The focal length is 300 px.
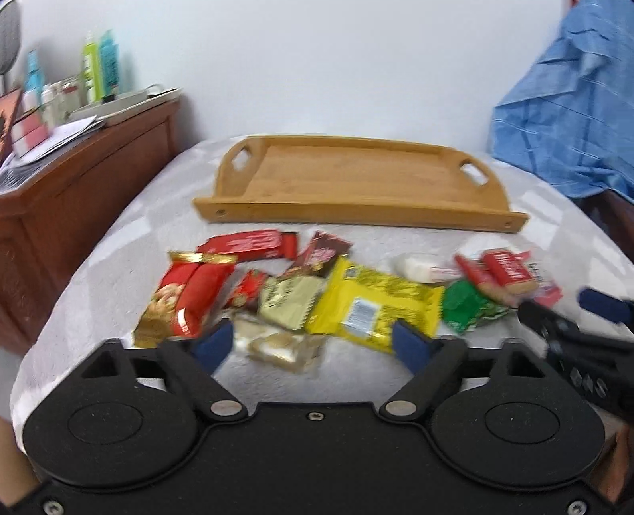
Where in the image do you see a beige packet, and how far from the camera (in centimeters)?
[284,348], 18.7 centimeters

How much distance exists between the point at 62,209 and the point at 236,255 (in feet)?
0.85

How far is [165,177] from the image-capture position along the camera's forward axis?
457mm

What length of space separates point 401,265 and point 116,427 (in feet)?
0.74

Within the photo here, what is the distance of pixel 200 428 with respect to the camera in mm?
54

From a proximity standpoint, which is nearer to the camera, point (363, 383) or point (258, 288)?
point (363, 383)

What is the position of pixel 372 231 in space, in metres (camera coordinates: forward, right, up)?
(0.301, 0.057, 0.026)

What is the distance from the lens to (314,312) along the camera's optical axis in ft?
0.68

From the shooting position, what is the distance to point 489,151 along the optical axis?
0.71 m

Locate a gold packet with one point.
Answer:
[289,302]

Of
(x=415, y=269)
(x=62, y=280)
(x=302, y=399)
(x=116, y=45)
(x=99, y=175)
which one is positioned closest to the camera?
(x=302, y=399)

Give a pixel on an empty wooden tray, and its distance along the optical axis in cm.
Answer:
(356,177), 38.8 cm

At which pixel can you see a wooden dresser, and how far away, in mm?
(77, 197), 301 mm

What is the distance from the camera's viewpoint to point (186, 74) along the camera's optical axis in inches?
23.07

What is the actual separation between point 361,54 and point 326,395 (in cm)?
69.6

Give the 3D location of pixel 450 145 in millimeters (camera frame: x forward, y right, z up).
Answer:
(711, 364, 301)

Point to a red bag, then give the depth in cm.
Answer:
(184, 298), 18.9 cm

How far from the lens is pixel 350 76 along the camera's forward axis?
611 mm

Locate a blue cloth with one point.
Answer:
(567,118)

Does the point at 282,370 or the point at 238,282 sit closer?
the point at 282,370

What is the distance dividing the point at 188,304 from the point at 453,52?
0.78 m

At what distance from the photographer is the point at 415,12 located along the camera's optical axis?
497mm

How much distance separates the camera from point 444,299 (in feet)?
0.71
